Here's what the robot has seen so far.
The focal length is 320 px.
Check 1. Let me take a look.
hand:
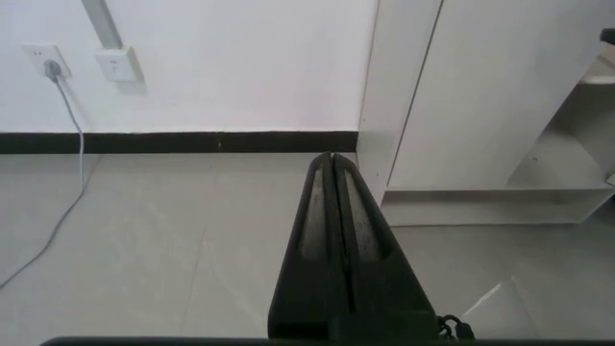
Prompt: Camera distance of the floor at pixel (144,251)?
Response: roughly 61.8 cm

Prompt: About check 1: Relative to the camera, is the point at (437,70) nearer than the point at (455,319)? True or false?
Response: true

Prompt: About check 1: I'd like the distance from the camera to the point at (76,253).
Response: roughly 61.4 cm

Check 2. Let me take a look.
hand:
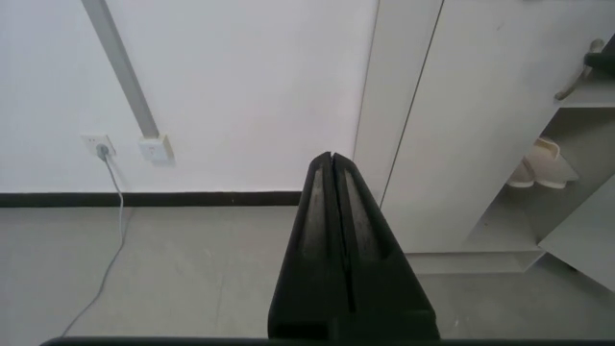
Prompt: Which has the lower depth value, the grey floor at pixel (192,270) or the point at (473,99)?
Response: the point at (473,99)

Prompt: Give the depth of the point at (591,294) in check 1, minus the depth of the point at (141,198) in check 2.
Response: -34.1 cm

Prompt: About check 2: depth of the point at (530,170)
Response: roughly 67.8 cm

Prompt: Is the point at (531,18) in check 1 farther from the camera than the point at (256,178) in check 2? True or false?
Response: false

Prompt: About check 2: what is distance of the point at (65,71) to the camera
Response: roughly 65.8 cm

